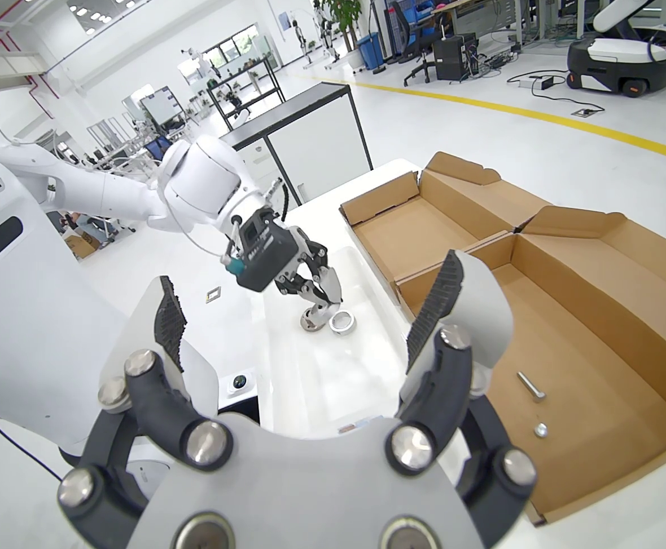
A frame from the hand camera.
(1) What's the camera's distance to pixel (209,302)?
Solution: Pixel (209,302) sits about 185.8 centimeters away.
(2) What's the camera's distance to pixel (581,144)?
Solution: Pixel (581,144) sits about 164.3 centimeters away.
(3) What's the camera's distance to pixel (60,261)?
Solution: Pixel (60,261) sits about 34.9 centimeters away.
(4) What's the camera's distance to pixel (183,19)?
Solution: Pixel (183,19) sits about 436.9 centimeters away.
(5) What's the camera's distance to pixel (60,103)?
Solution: Pixel (60,103) sits about 455.0 centimeters away.
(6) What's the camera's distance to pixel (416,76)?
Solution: Pixel (416,76) sits about 364.6 centimeters away.
